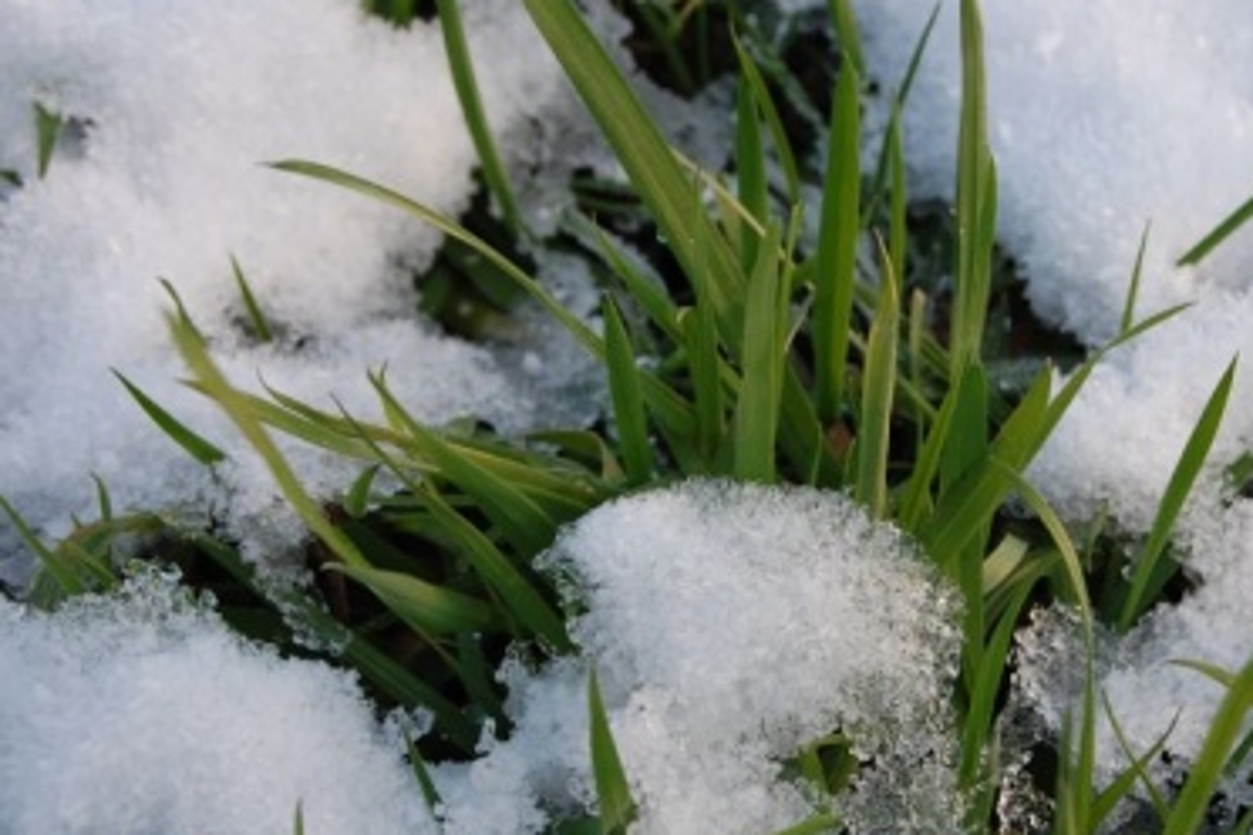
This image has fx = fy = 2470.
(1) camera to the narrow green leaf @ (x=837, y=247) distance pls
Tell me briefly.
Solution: Roughly 45.1 cm from the viewpoint.
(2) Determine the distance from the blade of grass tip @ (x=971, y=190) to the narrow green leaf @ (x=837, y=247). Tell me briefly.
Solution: My estimate is 2.7 cm.
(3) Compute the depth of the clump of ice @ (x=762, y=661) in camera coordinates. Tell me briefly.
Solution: Estimated at 42.8 cm.
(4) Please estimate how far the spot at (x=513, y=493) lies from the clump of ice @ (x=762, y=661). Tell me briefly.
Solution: About 5.4 cm, straight-line.
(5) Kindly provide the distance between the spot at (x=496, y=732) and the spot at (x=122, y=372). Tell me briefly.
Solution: Looks like 10.8 cm.
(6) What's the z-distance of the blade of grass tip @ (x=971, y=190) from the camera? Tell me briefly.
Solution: Around 45.3 cm.
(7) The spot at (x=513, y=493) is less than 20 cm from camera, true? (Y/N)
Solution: N
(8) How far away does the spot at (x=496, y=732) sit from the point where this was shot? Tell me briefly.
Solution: Estimated at 44.8 cm.
